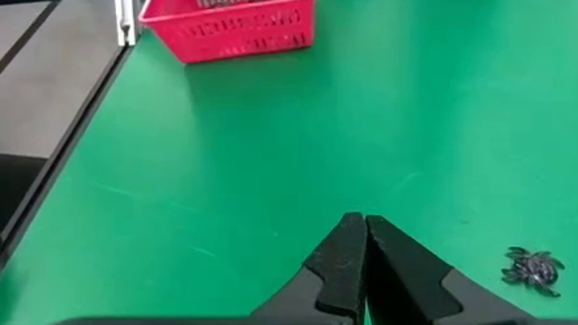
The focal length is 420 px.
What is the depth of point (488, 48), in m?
0.36
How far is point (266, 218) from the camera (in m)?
0.28
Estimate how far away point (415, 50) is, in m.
0.37
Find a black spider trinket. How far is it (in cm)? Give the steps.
Location: (535, 269)
Opposite edges: (529, 287), (538, 251)
Span in pixels = sqrt((538 - 529)^2 + (287 - 251)^2) = 37 px
True span: about 2.1 cm
Distance from the camera = focal length * true span / span in pixels = 420 * 2.1 / 37 = 23.8 cm
